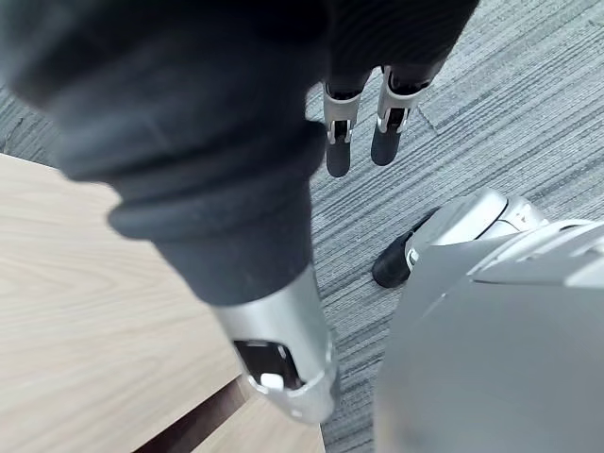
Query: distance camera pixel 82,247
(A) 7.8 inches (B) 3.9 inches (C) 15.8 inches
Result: C
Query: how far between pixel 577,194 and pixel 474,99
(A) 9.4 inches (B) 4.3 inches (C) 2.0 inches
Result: A
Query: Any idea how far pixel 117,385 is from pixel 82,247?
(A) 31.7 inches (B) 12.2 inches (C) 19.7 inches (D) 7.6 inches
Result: D
